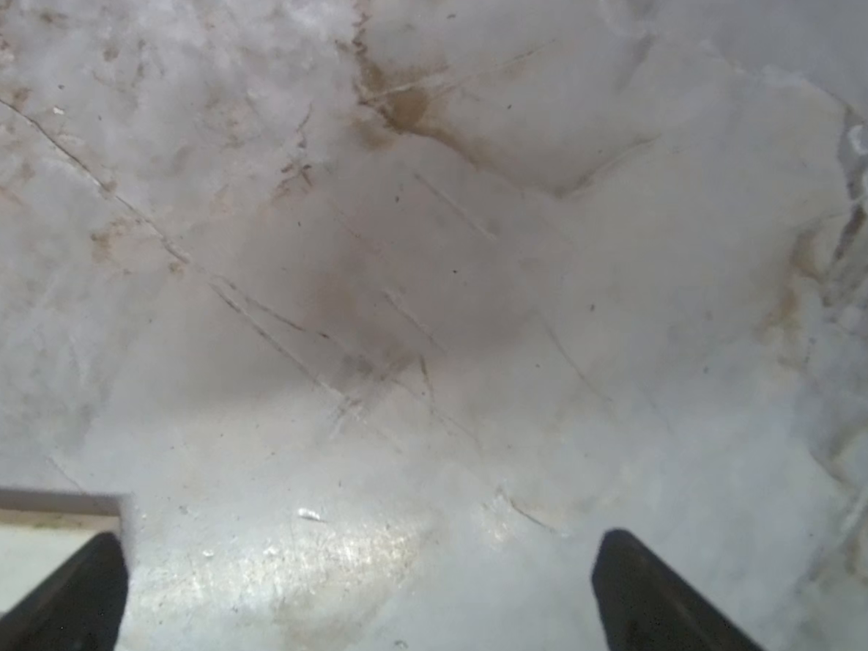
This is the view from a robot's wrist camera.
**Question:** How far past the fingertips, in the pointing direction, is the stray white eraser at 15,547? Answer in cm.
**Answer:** Around 3.1 centimeters to go.

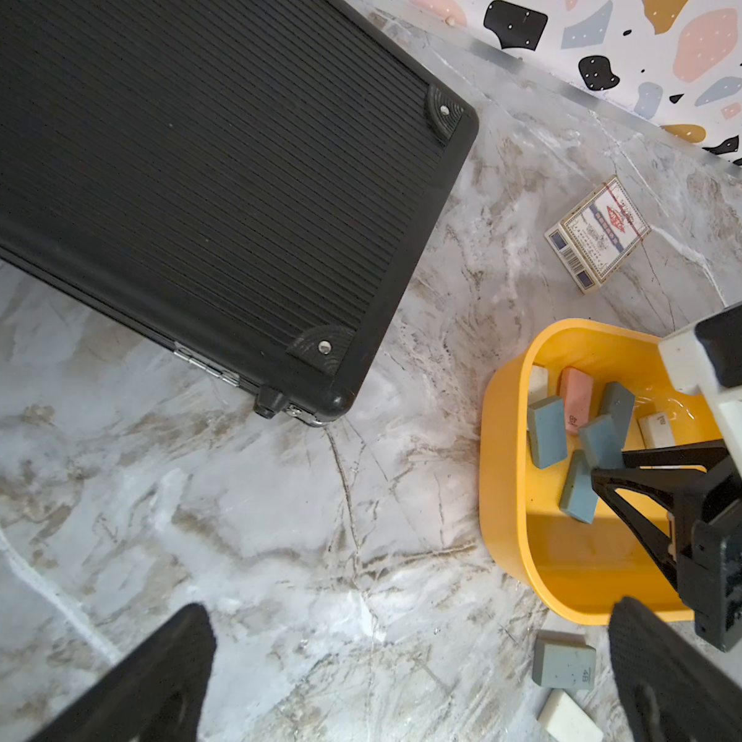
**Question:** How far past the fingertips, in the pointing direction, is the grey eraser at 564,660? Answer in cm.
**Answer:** Around 10.7 centimeters to go.

